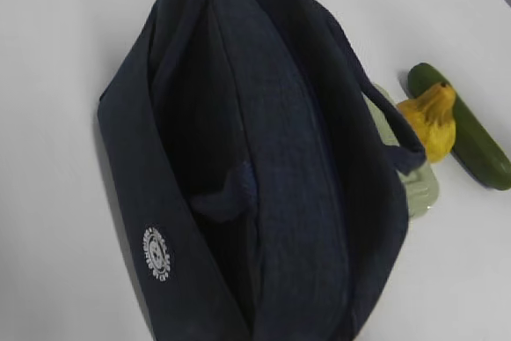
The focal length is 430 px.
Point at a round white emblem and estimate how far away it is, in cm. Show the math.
Pixel: (156, 254)
Edges: (147, 228), (165, 280)
Apparent span = √((165 − 147)² + (280 − 228)²) = 55 px
Actual span ≈ 3.7 cm
Depth = focal length × actual span / apparent span = 430 × 3.7 / 55 = 28.9 cm
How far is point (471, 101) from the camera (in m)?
0.593
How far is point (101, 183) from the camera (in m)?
0.366
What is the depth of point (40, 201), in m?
0.344
